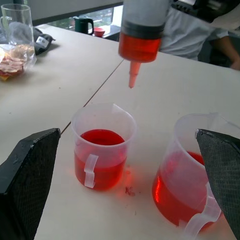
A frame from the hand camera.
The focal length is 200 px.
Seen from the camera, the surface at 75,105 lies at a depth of 15.2 inches.
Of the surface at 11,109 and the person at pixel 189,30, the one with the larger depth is the person at pixel 189,30.
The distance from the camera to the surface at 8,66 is 16.1 inches.
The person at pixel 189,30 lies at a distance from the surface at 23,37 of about 30.7 inches.
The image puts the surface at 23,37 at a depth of 18.1 inches.
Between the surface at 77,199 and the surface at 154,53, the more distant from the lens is the surface at 77,199.
